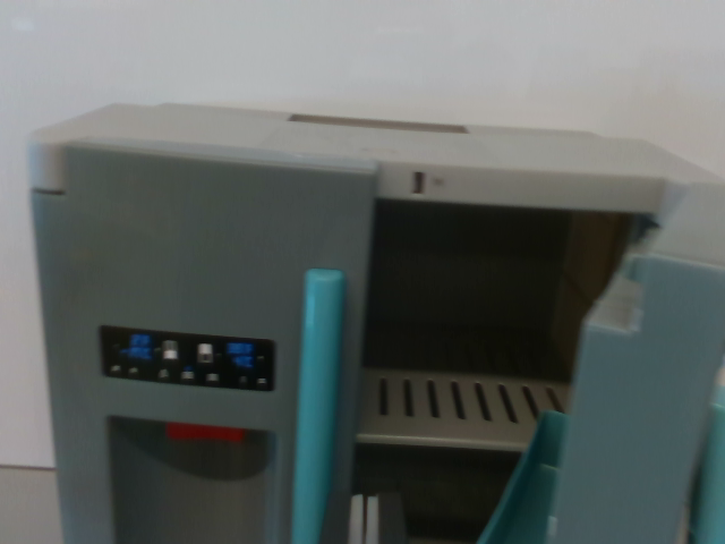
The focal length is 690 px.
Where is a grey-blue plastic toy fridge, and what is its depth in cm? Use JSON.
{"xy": [374, 171], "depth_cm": 31.6}
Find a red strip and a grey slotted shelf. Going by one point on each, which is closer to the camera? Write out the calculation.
Red strip: at (204, 433), depth: about 38.3 cm
Grey slotted shelf: at (458, 405), depth: about 47.1 cm
Depths: 38.3 < 47.1
Answer: red strip
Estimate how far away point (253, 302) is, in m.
0.329
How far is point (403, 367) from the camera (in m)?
0.502
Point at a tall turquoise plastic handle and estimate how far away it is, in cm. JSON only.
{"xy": [316, 408], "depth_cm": 33.1}
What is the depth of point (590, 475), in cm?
25.0
